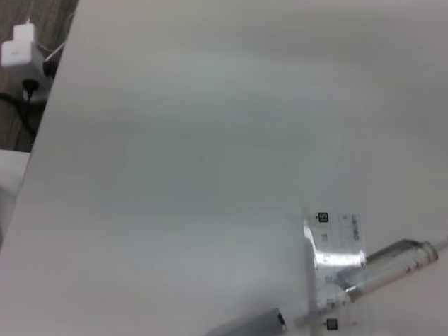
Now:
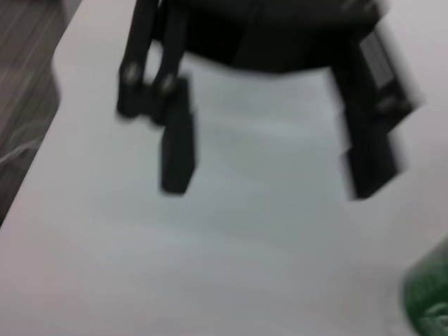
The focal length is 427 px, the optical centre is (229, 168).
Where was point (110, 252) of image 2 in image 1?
[167, 85]
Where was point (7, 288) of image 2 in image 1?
[74, 120]
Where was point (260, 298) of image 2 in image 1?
[321, 123]
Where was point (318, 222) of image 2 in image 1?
[387, 44]
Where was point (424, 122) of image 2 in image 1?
out of view
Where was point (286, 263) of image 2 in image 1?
[349, 88]
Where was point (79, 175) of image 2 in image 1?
[128, 10]
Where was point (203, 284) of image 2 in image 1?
[261, 111]
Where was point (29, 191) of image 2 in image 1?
[81, 29]
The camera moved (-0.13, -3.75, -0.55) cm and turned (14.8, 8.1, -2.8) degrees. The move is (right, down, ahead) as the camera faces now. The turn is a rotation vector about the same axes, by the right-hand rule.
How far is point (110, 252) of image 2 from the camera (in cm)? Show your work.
Same point in image 1: (167, 85)
Lens distortion: small
With the camera's turn undone = (167, 85) rotated by (-14.8, -8.1, 2.8) degrees = (107, 191)
Disparity in y = 191 - 252 = -61 px
Pixels from centre = 191 - 168 = 23 px
Depth = (focal length * move down - pixels from centre * move ahead) / disparity = (427 * (-3.75) - 23 * (-0.55)) / (-61) = (-1601.25 - (-12.65)) / (-61) = -1588.6 / (-61) = 26.0 cm
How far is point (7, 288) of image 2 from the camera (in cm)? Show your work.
Same point in image 1: (74, 120)
Lens distortion: small
With the camera's turn undone = (74, 120) rotated by (-14.8, -8.1, 2.8) degrees = (1, 222)
Disparity in y = 222 - 288 = -66 px
Pixels from centre = 222 - 168 = 54 px
Depth = (focal length * move down - pixels from centre * move ahead) / disparity = (427 * (-3.75) - 54 * (-0.55)) / (-66) = (-1601.25 - (-29.7)) / (-66) = -1571.55 / (-66) = 23.8 cm
